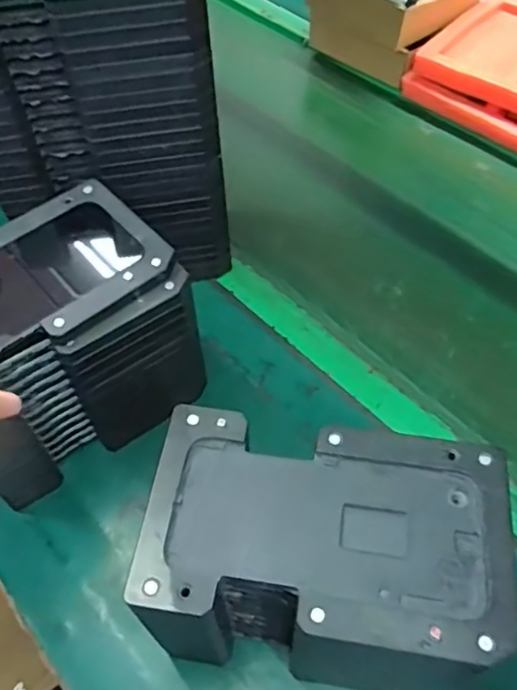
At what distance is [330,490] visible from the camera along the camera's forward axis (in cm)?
33.1

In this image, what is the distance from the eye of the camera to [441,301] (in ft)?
1.994

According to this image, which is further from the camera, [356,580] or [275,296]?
[275,296]

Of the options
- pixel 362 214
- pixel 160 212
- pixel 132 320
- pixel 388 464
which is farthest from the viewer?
pixel 362 214

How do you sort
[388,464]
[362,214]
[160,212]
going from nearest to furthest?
[388,464] → [160,212] → [362,214]

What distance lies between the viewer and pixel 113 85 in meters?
0.439

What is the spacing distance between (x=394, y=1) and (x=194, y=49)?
1.342ft

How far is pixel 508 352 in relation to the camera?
0.575m

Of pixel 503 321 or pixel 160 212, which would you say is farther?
pixel 503 321

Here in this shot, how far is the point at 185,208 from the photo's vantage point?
53.8cm

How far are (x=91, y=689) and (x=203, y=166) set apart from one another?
0.400 meters

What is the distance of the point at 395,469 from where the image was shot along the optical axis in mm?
335

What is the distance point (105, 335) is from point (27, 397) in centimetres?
7.9

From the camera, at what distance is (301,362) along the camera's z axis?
1.824 feet

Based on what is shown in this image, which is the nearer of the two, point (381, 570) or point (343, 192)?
point (381, 570)

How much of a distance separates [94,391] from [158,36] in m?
0.259

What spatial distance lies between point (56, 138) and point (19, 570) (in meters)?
0.337

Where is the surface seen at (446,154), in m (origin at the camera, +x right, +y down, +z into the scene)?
(0.230, -0.233, 0.741)

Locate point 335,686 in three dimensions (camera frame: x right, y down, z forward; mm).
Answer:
(53, 234, 415)

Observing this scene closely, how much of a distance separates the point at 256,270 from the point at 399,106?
34.2 centimetres

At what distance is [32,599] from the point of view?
44.4 centimetres

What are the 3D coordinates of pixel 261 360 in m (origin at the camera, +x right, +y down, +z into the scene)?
(0.003, 0.014, 0.558)

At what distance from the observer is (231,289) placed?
1.987 feet
